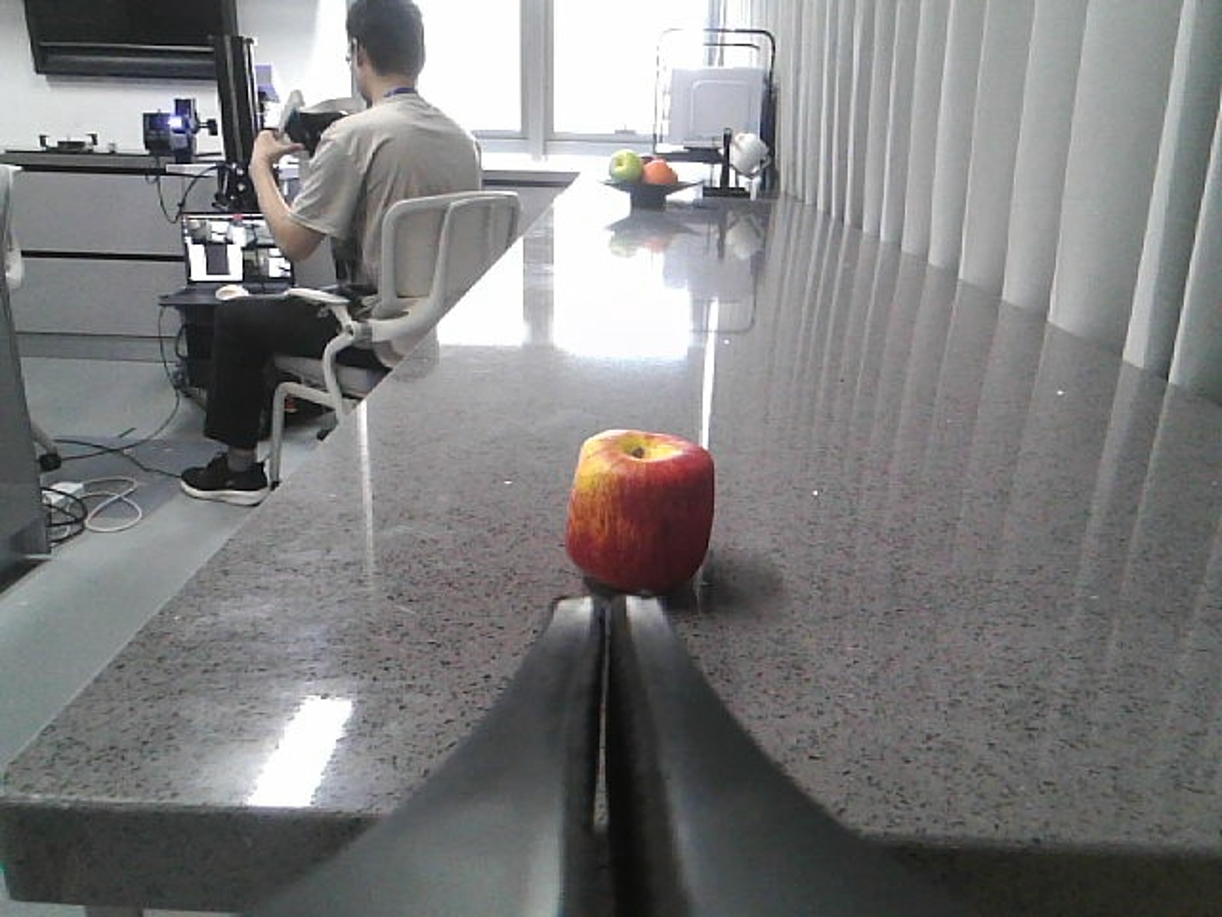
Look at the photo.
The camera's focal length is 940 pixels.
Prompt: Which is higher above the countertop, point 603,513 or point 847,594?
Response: point 603,513

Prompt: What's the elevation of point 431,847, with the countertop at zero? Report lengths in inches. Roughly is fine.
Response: 6

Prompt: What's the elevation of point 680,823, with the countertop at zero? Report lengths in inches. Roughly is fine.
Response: 6

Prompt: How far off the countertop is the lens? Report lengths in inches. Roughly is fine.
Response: 8

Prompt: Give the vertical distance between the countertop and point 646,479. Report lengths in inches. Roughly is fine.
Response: 2

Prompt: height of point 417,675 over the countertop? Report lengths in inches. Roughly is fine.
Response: 0

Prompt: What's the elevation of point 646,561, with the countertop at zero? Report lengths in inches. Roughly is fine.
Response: 1

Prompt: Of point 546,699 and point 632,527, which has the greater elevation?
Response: point 546,699

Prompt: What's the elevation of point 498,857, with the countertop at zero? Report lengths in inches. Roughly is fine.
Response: 6

